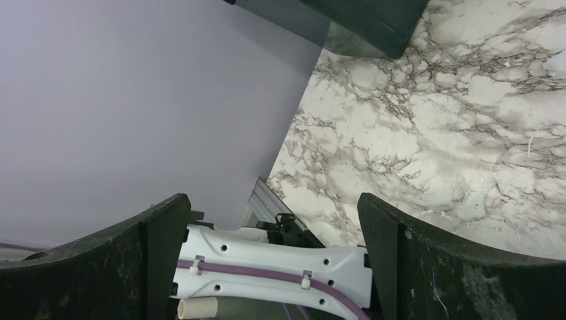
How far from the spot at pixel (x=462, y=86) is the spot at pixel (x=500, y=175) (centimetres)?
Around 14.9cm.
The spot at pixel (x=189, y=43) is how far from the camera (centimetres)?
Around 66.2cm.
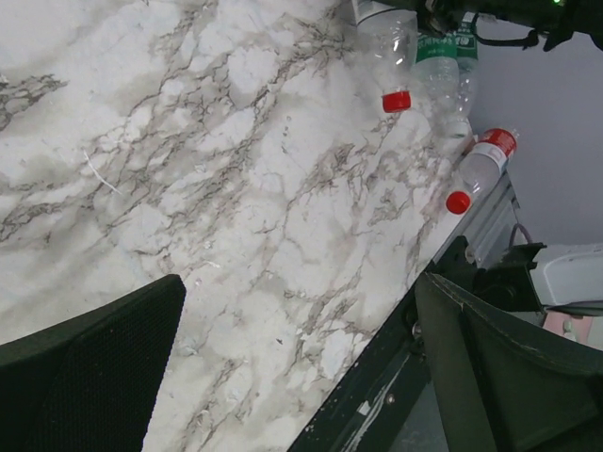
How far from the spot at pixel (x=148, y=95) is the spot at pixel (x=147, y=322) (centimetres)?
Around 27.4cm.
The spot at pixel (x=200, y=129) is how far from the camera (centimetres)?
Around 37.1cm.
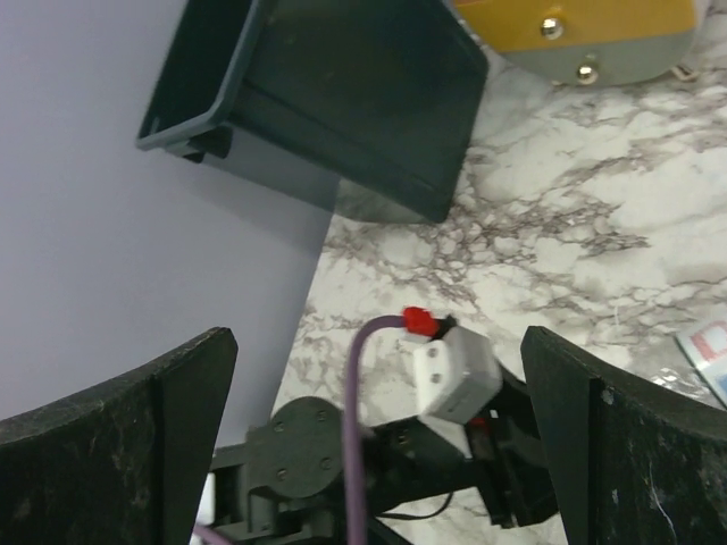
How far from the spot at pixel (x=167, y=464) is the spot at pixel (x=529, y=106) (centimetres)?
Around 62.9cm.
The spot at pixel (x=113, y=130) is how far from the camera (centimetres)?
Around 70.4cm.
